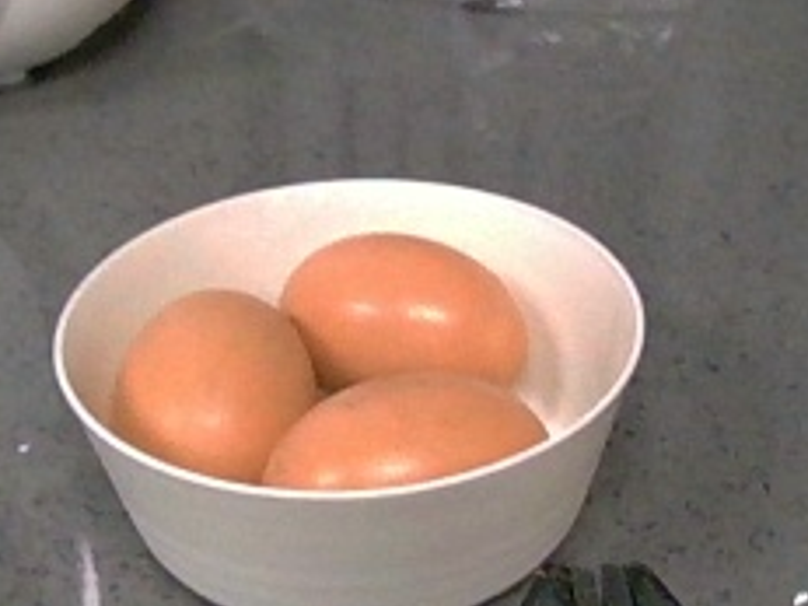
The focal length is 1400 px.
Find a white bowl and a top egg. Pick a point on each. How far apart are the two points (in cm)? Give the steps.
White bowl: at (362, 562), depth ≈ 24.8 cm
Top egg: at (379, 306), depth ≈ 30.0 cm
Gap across the image ≈ 4.5 cm
Depth gap = 30.0 − 24.8 = 5.2 cm
Total distance = √(gap across the image² + depth gap²) = √(4.5² + 5.2²) = 6.9 cm
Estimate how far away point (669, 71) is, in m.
0.52
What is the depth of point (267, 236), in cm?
32.5
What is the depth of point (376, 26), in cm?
56.6
